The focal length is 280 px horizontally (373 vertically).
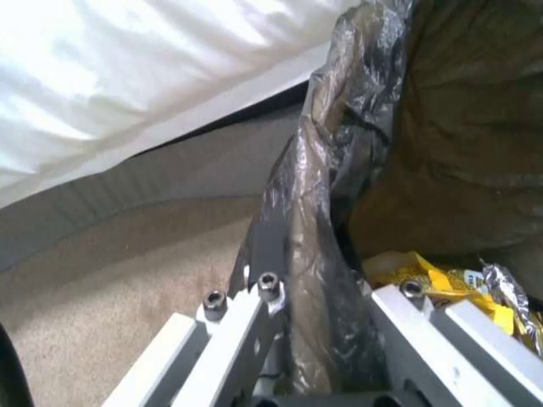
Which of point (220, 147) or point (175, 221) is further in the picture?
point (175, 221)

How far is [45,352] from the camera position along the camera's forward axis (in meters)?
0.568

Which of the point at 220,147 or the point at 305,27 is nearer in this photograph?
the point at 305,27

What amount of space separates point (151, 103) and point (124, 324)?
0.378m

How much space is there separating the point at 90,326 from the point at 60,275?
0.159 meters

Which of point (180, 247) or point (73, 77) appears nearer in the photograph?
point (73, 77)

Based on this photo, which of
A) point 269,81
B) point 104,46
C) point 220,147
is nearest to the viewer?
point 104,46

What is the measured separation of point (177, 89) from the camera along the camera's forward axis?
37.1 cm

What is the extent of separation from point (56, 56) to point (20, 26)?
3.5cm

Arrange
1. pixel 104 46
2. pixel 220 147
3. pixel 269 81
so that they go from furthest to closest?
1. pixel 220 147
2. pixel 269 81
3. pixel 104 46

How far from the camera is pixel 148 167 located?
0.604 m

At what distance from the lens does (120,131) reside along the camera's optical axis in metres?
0.390

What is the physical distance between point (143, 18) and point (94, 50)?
6.7 centimetres

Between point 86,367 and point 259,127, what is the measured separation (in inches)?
19.23

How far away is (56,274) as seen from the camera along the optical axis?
0.662 m

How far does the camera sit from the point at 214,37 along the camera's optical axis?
1.120 ft

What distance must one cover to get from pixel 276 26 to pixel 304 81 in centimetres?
7.9

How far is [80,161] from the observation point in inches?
16.16

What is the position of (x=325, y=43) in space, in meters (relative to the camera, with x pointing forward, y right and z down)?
(0.374, 0.074, -0.162)

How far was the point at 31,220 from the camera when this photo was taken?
645mm

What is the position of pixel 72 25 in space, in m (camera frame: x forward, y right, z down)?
(0.310, -0.223, -0.150)

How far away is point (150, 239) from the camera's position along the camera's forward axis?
670 millimetres

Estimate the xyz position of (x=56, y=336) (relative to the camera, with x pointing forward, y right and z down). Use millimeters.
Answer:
(581, -453, 212)
